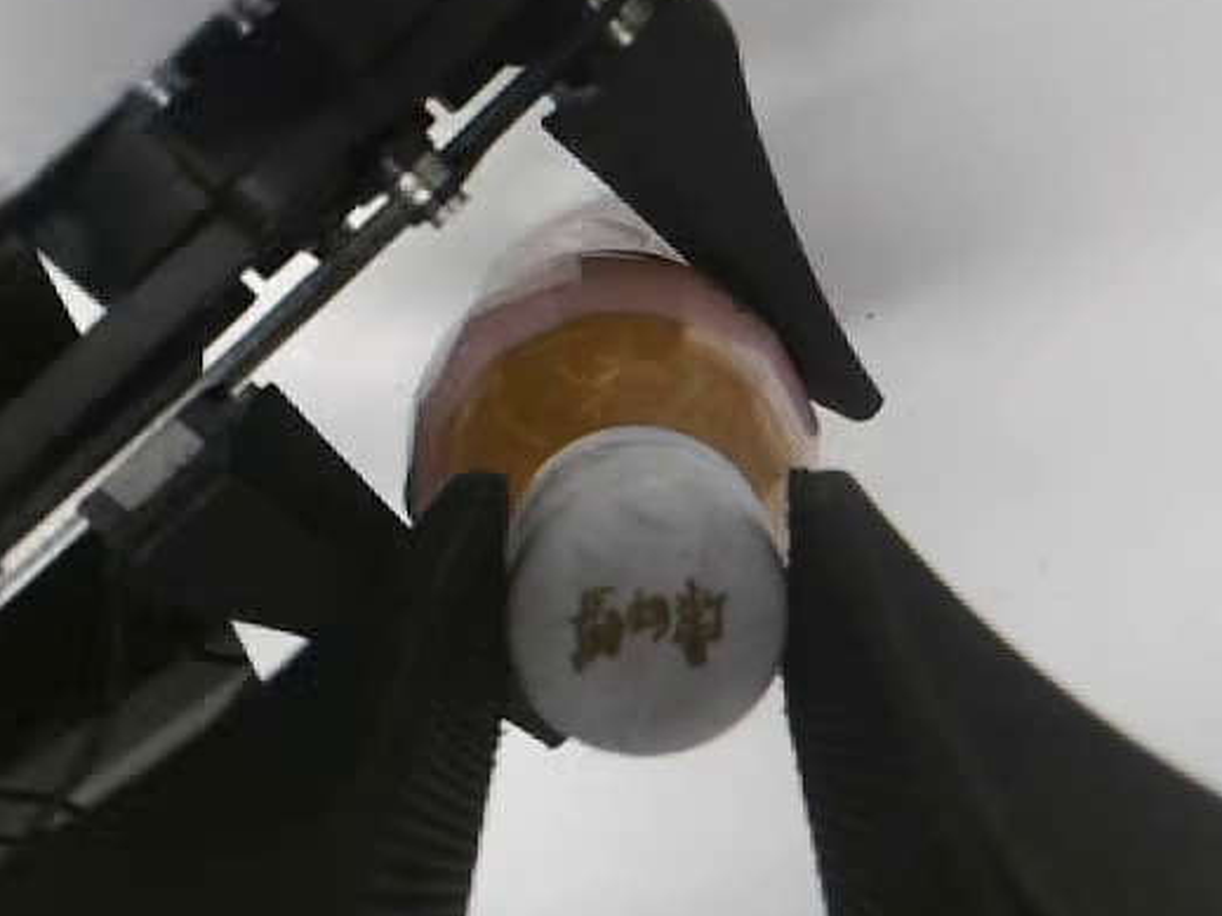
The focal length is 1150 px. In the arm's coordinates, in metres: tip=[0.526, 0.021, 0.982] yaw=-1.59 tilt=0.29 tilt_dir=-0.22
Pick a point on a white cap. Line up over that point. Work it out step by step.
White cap: at (646, 618)
Where the gripper would land: (651, 559)
Offset right in the image ≈ -0.001 m
Offset up in the image ≈ -0.003 m
Image right, in the arm's axes = (cos(yaw), sin(yaw)) = (cos(-1.59), sin(-1.59)) = (-0.019, -1.000)
Image up, in the arm's axes = (-sin(yaw), cos(yaw)) = (1.000, -0.019)
Move = offset right * image right + offset up * image up = -0.001 * (-0.019, -1.000) + (-0.003) * (1.000, -0.019) = (-0.003, 0.001) m
New position = tip + move = (0.526, 0.021) + (-0.003, 0.001) = (0.523, 0.022) m
Length of the move = sqrt((-0.003)^2 + 0.001^2) = 0.003 m
Already lined up (within 0.02 m)? 0.003 < 0.02, so yes
